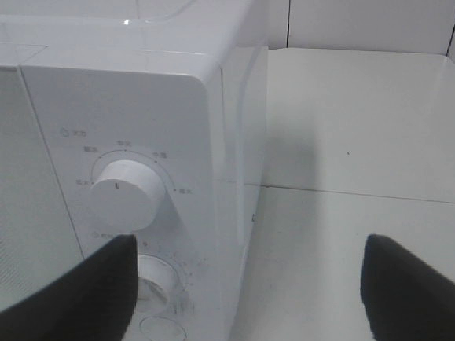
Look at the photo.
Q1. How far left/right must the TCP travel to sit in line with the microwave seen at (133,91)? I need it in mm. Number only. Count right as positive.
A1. -56

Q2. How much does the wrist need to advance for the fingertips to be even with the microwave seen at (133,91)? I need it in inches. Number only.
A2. 3.7

